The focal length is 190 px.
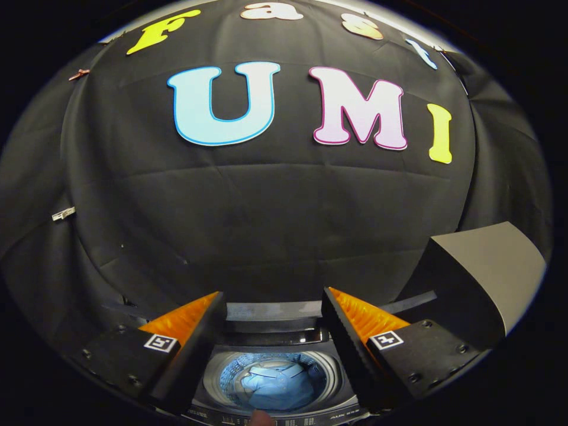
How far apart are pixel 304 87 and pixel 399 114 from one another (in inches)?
13.74

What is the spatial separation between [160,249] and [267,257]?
0.388 m

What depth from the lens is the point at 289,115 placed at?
1.566ft

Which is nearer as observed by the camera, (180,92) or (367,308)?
(367,308)

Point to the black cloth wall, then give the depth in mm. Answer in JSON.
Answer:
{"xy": [258, 224], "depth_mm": 589}

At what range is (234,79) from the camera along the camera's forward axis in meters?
0.402

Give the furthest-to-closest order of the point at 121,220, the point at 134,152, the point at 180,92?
the point at 121,220, the point at 134,152, the point at 180,92

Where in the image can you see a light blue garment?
(273, 385)

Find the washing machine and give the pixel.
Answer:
(332, 397)

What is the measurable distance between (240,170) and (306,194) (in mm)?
210

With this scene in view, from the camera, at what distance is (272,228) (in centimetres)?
60.1

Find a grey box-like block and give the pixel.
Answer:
(484, 271)

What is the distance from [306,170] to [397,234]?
481 mm

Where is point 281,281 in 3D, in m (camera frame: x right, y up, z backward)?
(-0.008, -0.297, -0.696)

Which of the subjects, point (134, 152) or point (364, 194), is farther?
point (364, 194)

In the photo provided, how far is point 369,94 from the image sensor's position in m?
0.468

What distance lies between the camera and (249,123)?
469 millimetres

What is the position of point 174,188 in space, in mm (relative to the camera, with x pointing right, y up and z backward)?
(-315, 85, -497)

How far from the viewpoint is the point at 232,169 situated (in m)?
0.512

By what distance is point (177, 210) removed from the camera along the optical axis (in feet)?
1.717

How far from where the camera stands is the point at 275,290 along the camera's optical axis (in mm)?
711

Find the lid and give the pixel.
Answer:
(271, 331)
